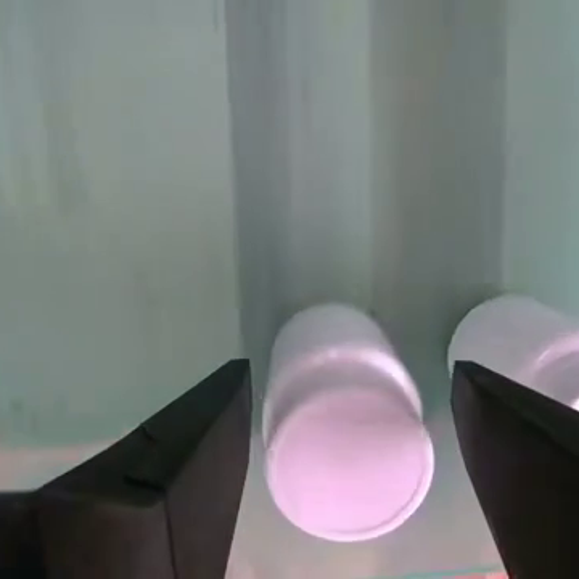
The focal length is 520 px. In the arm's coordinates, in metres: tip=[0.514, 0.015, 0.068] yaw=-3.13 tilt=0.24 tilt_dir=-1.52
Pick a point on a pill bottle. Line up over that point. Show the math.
Pill bottle: at (346, 420)
Where the gripper would land: (361, 376)
Error right in the image ≈ -0.004 m
Error up in the image ≈ -0.004 m
Image right, in the arm's axes = (cos(yaw), sin(yaw)) = (cos(-3.13), sin(-3.13)) = (-1.000, -0.012)
Image up, in the arm's axes = (-sin(yaw), cos(yaw)) = (0.012, -1.000)
Move = error right × image right + error up × image up = -0.004 × (-1.000, -0.012) + (-0.004) × (0.012, -1.000) = (0.004, 0.004) m
Target = tip + move = (0.514, 0.015) + (0.004, 0.004) = (0.518, 0.019) m
Length of the move = √(0.004² + 0.004²) = 0.006 m
Lined up already (within 0.02 m)? 0.006 < 0.02, so yes
